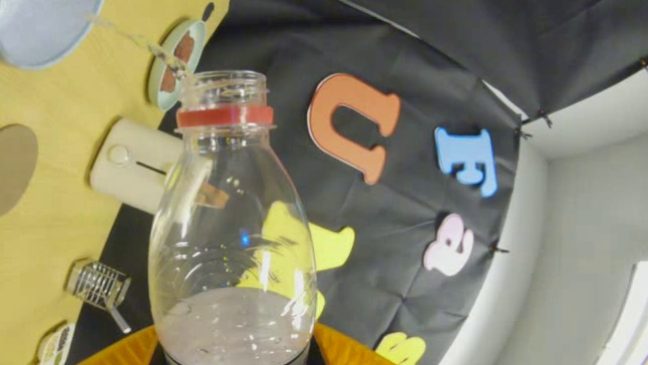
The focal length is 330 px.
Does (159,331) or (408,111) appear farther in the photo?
(408,111)

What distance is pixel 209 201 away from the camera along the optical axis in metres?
0.09

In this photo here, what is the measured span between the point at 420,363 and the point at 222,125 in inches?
57.12

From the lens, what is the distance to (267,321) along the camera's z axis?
9.2 centimetres

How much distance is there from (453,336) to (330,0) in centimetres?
160.4

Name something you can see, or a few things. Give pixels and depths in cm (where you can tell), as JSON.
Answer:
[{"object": "cream box", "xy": [134, 166], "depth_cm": 40.4}, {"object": "thin stream", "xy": [135, 38], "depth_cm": 38.2}, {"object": "small green-rimmed round dish", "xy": [178, 64]}, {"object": "clear plastic bottle", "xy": [229, 245]}, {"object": "little wire clip", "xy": [100, 285]}, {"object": "pale cup", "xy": [9, 2], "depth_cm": 6.1}]

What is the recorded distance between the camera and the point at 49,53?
4.13 inches

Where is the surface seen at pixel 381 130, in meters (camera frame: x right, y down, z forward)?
(0.192, -0.192, 1.046)

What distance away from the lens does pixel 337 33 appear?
988 millimetres

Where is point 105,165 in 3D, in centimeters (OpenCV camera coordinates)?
(-31.3, -3.3, 39.6)

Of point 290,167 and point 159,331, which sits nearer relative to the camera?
point 159,331

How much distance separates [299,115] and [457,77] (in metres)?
0.78

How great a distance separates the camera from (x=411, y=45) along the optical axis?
3.698 ft

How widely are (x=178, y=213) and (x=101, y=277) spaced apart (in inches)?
21.96

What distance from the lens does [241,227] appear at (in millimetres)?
91

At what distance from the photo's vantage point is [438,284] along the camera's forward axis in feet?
3.81

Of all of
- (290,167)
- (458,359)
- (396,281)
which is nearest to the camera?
(290,167)

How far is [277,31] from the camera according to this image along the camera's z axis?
0.90m
